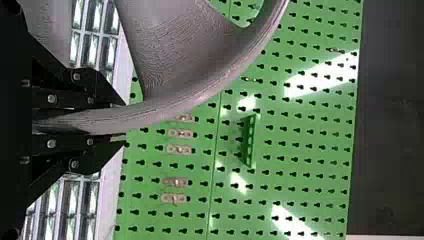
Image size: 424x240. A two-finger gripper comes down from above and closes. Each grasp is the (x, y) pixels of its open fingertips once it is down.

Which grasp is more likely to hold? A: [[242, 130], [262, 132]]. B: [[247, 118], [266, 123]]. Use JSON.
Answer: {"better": "A", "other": "off_balance"}

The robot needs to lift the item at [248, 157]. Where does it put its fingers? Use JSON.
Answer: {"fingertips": [[242, 133], [261, 143]]}

